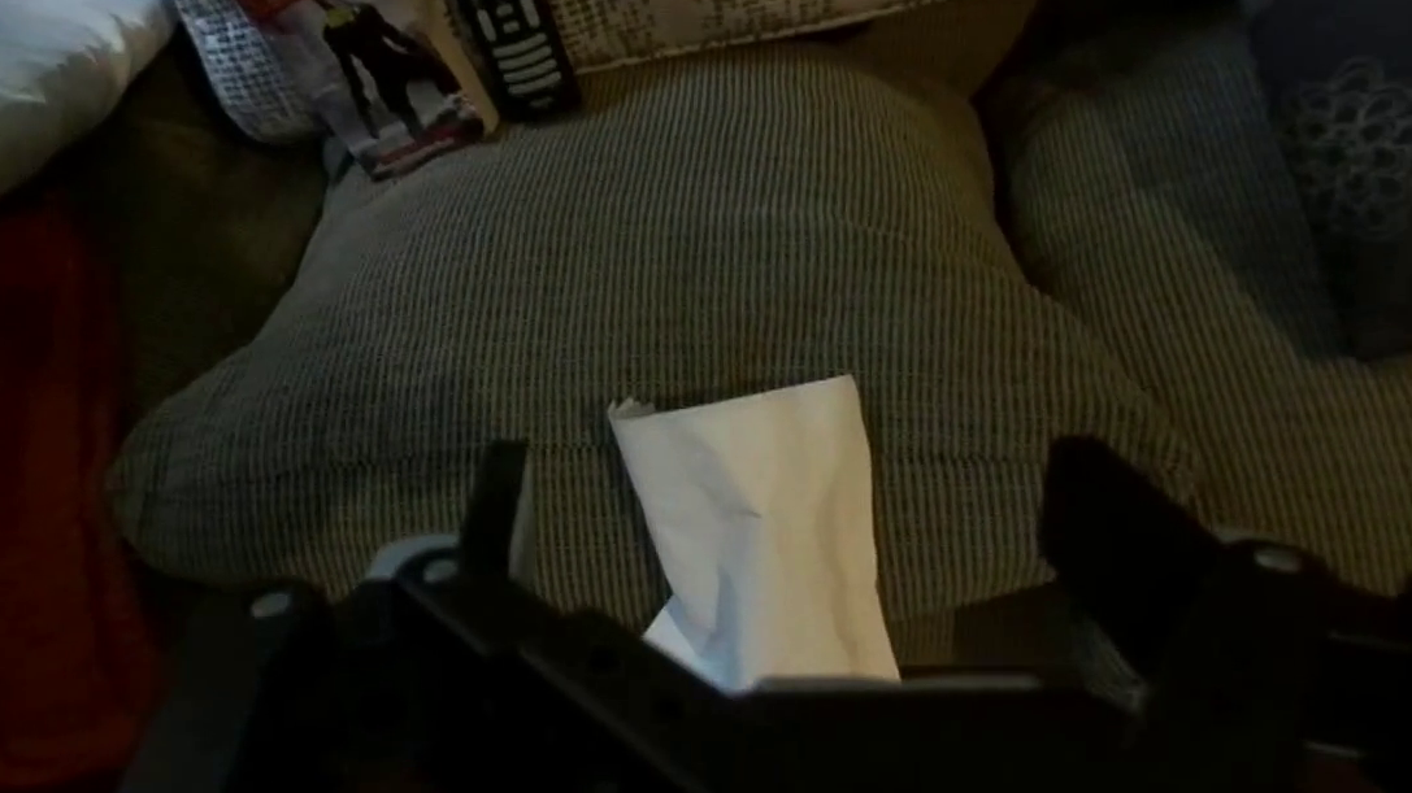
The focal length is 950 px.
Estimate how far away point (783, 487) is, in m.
0.437
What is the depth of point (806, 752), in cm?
7.9
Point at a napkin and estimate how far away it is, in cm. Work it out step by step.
Location: (756, 513)
Opposite edges: (656, 553), (872, 526)
Span in pixels = √((872 - 656)² + (553 - 526)²) = 218 px
Actual span ≈ 10.8 cm
Distance from the camera = focal length × actual span / span in pixels = 950 × 10.8 / 218 = 47.1 cm
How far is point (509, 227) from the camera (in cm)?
56.7
